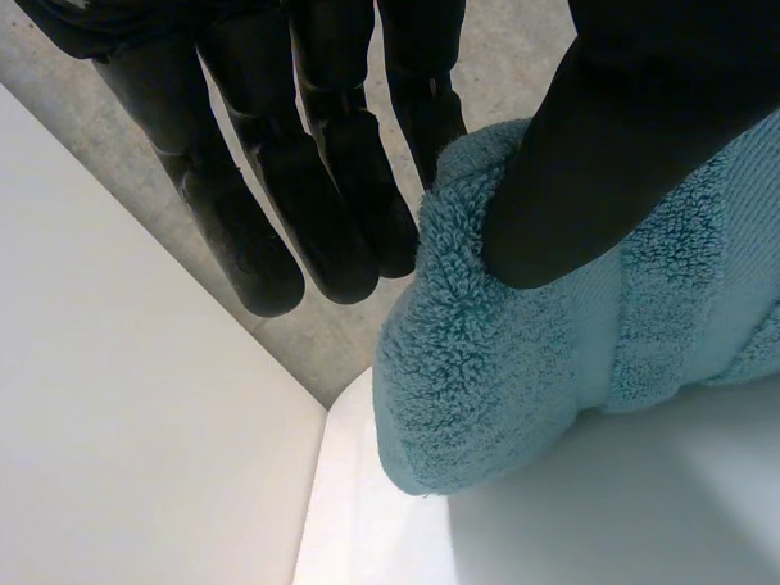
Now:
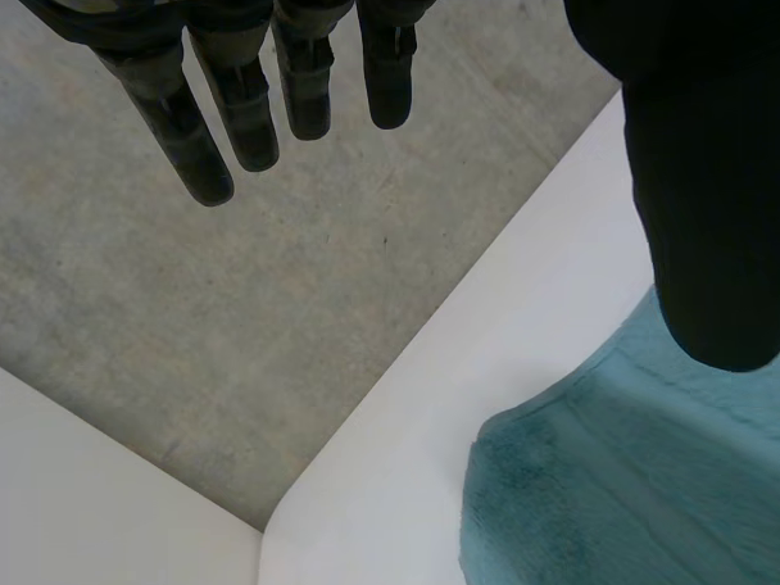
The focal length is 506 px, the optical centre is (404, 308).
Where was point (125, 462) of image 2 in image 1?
[225, 322]
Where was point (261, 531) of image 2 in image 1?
[326, 409]
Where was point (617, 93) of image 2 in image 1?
hidden
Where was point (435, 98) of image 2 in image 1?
[558, 31]
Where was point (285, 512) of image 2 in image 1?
[351, 395]
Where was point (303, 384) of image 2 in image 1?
[385, 286]
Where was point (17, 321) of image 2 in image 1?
[155, 186]
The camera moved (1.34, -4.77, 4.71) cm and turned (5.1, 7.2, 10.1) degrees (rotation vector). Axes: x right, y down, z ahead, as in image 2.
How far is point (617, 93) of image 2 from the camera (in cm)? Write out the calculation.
Match in image 1: hidden, so can't triangulate
Depth ≈ 60.6 cm
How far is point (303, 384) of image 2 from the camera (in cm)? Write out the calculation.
Match in image 1: (385, 286)
Lens distortion: small
With the camera's turn undone = (385, 286) rotated by (-5.1, -7.2, -10.1) degrees = (321, 340)
Shift in y = 340 - 384 = -44 px
Pixels from centre = 340 - 308 = 32 px
Depth = (focal length · move down - pixels from centre · move ahead) / shift = (506 · (-4.77) - 32 · 4.71) / (-44) = (-2413.62 - 150.72) / (-44) = -2564.34 / (-44) = 58.3 cm
